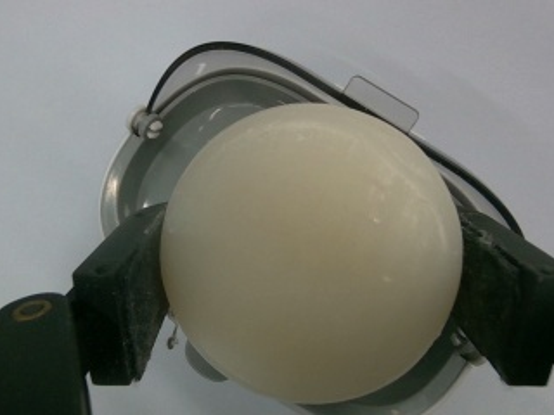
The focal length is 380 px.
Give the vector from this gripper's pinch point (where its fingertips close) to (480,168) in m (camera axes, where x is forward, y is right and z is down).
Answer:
(0.042, 0.076, -0.022)

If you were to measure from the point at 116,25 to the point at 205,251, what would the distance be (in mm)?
152

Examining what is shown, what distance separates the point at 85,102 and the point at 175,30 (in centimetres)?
5.6

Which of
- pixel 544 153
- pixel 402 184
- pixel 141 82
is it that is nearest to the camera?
pixel 402 184

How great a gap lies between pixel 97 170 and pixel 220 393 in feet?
0.39

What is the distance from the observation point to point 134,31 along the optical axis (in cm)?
17.8

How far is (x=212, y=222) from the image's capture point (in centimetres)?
7.9

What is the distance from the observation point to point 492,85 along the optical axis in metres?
0.15

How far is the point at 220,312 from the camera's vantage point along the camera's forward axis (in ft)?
0.26

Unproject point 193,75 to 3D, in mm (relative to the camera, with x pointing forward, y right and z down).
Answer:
(120, -27, -42)

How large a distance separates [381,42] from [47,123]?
0.532 feet

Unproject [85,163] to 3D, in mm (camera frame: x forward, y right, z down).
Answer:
(180, -92, -21)

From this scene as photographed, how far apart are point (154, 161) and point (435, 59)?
122mm

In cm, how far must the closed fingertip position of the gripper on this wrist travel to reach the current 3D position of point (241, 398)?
9.8

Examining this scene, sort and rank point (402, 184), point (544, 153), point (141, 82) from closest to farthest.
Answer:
point (402, 184), point (544, 153), point (141, 82)

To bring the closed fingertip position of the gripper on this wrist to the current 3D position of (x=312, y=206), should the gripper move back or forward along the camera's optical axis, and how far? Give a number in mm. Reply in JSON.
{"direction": "back", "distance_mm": 38}

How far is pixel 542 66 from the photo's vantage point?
15.2 centimetres

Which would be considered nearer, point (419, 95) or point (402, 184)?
point (402, 184)

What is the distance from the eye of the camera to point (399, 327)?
76 millimetres

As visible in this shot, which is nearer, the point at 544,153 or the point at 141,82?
the point at 544,153

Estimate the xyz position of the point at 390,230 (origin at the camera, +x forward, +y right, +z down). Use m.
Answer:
(0.074, 0.022, 0.005)

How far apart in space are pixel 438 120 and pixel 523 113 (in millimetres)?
33

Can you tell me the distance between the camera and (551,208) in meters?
0.15

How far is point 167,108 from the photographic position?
12.1cm

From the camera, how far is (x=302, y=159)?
2.96 inches

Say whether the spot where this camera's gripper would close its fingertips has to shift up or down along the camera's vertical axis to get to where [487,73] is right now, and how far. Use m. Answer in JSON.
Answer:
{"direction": "up", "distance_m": 0.062}
